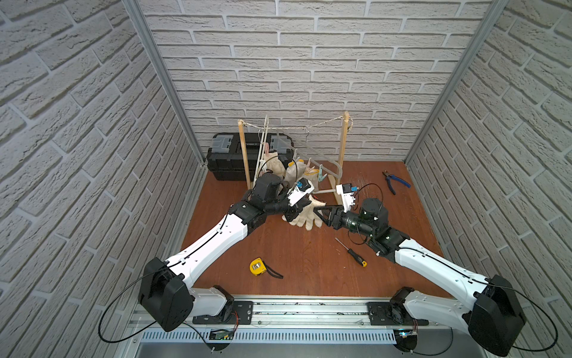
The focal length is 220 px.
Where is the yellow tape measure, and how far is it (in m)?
(257, 266), 0.833 m
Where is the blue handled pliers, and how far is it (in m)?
(389, 177), 1.147 m
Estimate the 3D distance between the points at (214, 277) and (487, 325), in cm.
80.1
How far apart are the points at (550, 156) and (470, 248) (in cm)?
41.4
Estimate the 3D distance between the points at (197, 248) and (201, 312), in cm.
22.3
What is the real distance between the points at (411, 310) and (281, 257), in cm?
47.2
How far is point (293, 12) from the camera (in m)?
0.73
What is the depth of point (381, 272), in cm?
84.6
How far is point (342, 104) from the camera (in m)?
1.01
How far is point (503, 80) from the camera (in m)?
0.69
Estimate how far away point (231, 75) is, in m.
0.91
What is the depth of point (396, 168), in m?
1.21
